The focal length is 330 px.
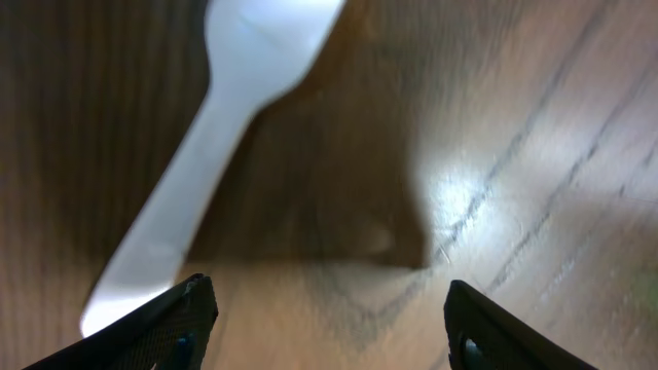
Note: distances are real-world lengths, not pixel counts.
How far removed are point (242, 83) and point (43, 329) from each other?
120 mm

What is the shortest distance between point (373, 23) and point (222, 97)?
44 millimetres

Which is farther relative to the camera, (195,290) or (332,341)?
(332,341)

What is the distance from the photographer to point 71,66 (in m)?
0.088

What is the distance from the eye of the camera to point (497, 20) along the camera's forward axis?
82 mm

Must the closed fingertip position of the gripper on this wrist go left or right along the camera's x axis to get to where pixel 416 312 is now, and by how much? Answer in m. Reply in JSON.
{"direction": "right", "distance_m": 0.031}

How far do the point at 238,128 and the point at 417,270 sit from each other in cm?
7.1

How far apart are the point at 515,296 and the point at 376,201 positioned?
0.193 ft

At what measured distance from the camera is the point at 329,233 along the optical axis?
10.4 centimetres

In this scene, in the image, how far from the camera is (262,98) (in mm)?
90

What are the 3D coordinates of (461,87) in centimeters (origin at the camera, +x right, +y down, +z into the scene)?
(3.6, -2.5, 8.8)

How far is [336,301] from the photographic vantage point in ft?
0.372

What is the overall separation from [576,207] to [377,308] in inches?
2.71

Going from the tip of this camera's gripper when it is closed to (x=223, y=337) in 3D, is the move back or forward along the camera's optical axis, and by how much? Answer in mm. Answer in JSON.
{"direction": "forward", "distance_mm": 26}

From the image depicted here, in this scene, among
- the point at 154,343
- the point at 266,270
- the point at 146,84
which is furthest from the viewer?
the point at 266,270

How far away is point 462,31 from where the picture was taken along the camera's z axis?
0.083 metres

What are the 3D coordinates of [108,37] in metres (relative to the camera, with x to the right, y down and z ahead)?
(-0.056, -0.038, 0.086)

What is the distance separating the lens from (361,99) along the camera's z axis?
0.294ft

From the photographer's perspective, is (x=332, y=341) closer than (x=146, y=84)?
No

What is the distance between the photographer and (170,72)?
8.8 centimetres

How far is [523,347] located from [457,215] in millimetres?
45

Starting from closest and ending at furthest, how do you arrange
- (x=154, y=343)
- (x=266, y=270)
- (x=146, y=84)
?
(x=154, y=343)
(x=146, y=84)
(x=266, y=270)

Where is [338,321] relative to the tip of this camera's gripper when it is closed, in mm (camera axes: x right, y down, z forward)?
(5, 13, 21)

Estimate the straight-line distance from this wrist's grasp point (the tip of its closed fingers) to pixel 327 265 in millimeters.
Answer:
16

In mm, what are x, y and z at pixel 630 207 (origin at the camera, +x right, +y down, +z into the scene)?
(90, 7, 98)

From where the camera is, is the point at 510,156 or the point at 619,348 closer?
the point at 510,156

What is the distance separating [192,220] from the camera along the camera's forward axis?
103 millimetres
